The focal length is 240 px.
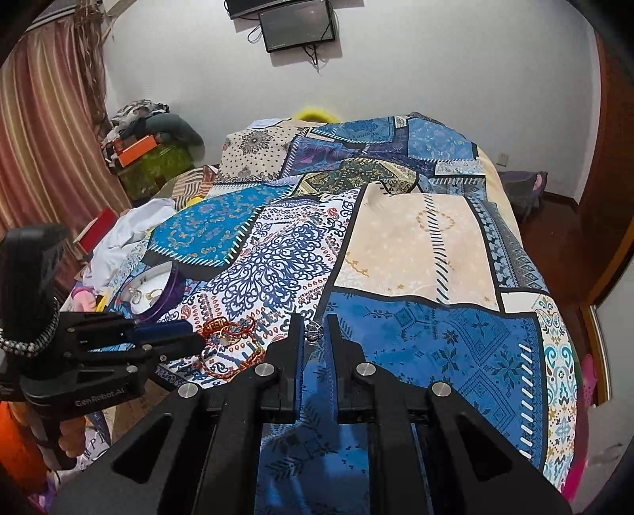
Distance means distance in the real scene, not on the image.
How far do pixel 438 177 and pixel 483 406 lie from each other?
49.5 cm

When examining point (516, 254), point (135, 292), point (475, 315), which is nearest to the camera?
point (475, 315)

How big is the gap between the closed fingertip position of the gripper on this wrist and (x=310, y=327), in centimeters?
6.1

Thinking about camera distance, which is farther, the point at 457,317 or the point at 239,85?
the point at 239,85

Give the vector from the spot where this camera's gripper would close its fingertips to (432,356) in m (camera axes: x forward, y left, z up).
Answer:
(0.016, -0.085, -0.029)

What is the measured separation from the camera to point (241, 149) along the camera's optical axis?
656 mm

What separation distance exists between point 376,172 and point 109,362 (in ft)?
1.657

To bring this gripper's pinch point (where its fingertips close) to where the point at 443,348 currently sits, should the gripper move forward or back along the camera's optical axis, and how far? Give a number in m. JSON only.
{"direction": "forward", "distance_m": 0.020}

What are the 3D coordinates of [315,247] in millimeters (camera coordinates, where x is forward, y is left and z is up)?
(257, -6, 16)

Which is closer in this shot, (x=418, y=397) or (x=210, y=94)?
(x=418, y=397)

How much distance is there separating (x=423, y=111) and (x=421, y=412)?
1551 mm

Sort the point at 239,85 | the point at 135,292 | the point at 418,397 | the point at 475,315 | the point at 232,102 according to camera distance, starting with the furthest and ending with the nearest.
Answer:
the point at 232,102 > the point at 239,85 > the point at 135,292 > the point at 475,315 > the point at 418,397

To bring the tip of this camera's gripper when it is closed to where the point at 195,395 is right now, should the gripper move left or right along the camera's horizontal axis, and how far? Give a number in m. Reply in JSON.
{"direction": "left", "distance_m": 0.036}

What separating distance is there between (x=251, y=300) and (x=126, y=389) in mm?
138

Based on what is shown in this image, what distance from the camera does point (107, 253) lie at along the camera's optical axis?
0.691 m

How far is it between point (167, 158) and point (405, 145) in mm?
1583

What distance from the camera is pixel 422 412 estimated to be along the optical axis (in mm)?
61

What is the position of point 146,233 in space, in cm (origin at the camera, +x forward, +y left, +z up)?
(73.9, 58.5, 10.4)

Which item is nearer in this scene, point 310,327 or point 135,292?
point 310,327

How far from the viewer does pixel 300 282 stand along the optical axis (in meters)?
0.225

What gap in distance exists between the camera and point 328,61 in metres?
1.041

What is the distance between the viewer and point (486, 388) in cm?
12.4

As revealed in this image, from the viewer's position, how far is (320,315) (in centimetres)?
19.4

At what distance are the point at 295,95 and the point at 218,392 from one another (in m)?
1.581

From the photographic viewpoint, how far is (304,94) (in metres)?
1.227

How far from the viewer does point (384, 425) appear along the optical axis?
0.176 ft

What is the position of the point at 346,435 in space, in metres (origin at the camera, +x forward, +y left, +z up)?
(0.110, -0.021, -0.096)
